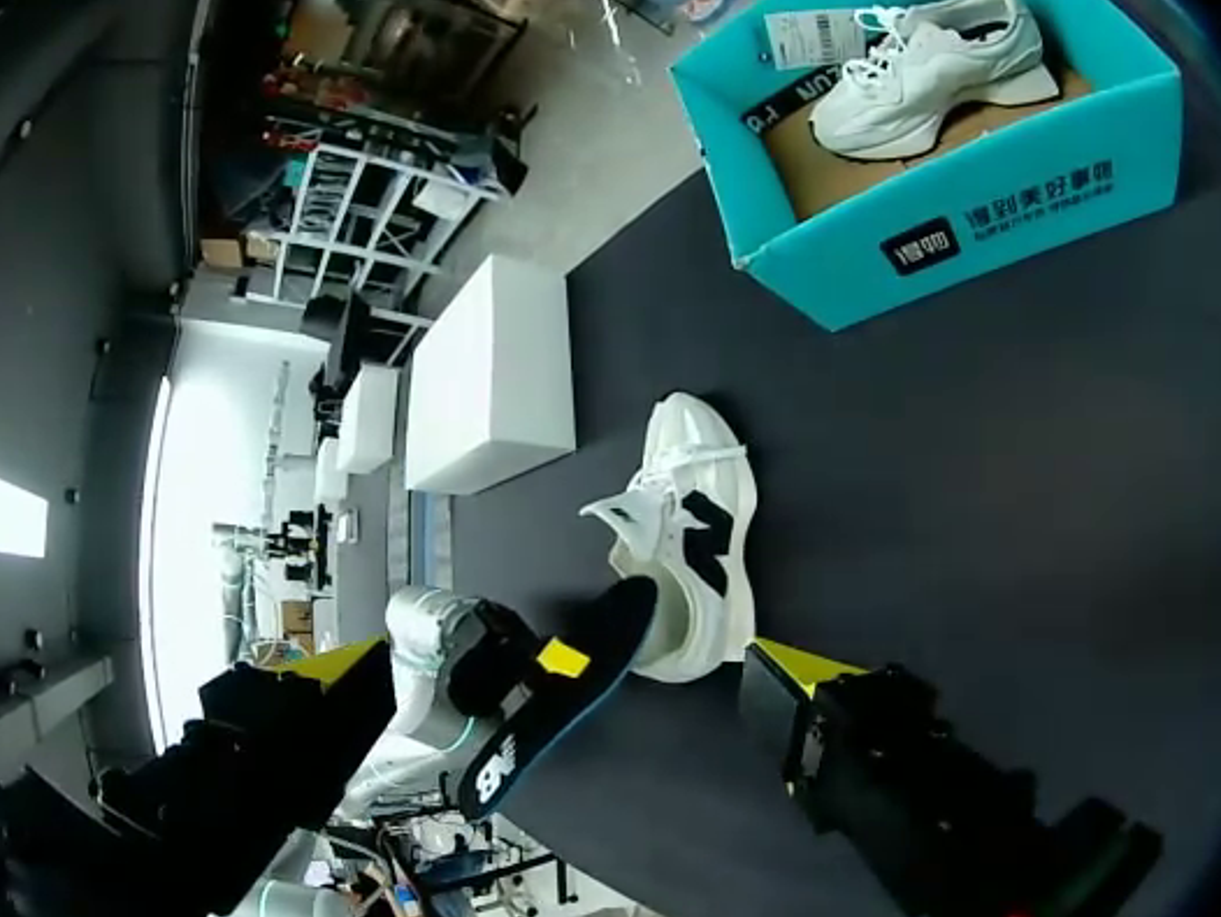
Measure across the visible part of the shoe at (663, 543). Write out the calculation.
Actual size ≈ 14.3 cm
Edges: (611, 560), (752, 514)
Size in the image = √((752 − 611)² + (560 − 514)²) = 148 px
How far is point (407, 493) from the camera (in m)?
1.417
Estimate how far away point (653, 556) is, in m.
0.401
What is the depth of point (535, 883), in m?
1.904
